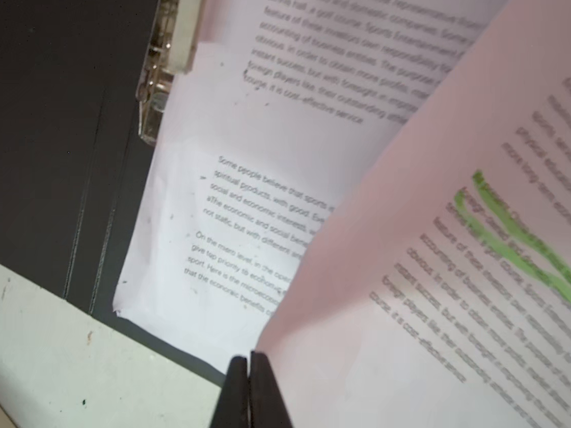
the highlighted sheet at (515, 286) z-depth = 15.1 centimetres
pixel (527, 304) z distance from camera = 15.2 centimetres
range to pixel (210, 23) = 15.0 centimetres
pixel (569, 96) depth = 13.4 centimetres
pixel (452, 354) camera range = 16.2 centimetres
